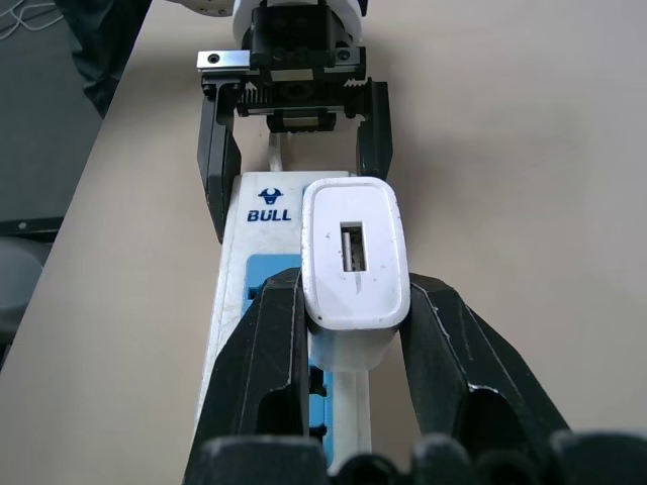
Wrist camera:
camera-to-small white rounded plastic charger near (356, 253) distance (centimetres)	9.3
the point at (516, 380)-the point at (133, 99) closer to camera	point at (516, 380)
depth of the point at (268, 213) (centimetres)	16.8
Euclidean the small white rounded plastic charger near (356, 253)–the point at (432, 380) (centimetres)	3.3
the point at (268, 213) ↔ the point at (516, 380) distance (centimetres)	12.3
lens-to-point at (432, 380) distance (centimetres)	7.2
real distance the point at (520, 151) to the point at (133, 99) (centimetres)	24.2
